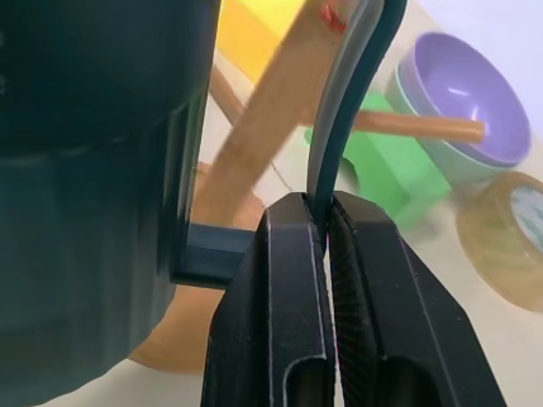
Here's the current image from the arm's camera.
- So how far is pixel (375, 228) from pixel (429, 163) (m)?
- It's about 0.325 meters.
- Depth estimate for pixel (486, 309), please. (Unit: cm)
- Roughly 38.0 centimeters.
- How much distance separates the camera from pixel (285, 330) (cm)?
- It's about 6.1 centimeters away.
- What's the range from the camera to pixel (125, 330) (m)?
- Maybe 0.098 meters.
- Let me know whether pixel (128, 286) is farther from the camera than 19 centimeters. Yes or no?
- no
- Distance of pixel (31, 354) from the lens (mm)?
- Somewhere near 86 millimeters.
